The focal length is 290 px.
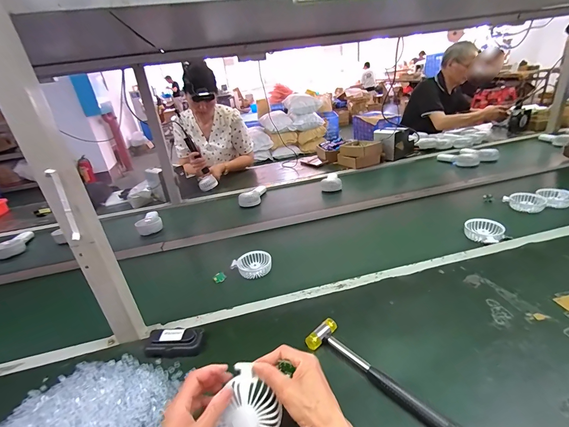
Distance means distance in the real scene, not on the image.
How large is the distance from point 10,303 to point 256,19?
1.114 m

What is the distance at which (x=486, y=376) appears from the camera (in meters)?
0.437

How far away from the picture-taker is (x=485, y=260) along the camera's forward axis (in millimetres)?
659

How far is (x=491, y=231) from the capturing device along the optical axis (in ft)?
2.483

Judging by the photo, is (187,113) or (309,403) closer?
(309,403)

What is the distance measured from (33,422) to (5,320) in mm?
558

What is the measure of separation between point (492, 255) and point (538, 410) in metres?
0.356

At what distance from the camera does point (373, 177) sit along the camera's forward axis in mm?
1311

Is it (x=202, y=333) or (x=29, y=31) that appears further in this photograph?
(x=29, y=31)

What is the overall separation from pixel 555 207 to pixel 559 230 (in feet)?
0.569

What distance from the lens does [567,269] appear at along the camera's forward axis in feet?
1.991

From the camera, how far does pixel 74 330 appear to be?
86.5 cm

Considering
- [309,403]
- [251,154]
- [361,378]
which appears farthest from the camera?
[251,154]

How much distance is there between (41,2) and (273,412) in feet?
2.114

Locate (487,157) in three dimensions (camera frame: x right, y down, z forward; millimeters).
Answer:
(885, -245, 1254)

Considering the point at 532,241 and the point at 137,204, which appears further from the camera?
the point at 137,204

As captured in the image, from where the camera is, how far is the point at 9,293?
830 mm

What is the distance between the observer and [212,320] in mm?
596

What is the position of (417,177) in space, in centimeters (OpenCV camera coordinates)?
(59.5, -16.1, 128.6)

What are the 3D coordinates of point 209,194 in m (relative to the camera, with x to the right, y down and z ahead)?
(-0.342, -0.086, 1.314)

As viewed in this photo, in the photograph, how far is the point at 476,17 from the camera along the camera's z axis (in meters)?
1.186

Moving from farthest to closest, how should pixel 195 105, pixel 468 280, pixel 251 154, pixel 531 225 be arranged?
pixel 251 154 → pixel 195 105 → pixel 531 225 → pixel 468 280

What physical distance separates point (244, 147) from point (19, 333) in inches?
46.11
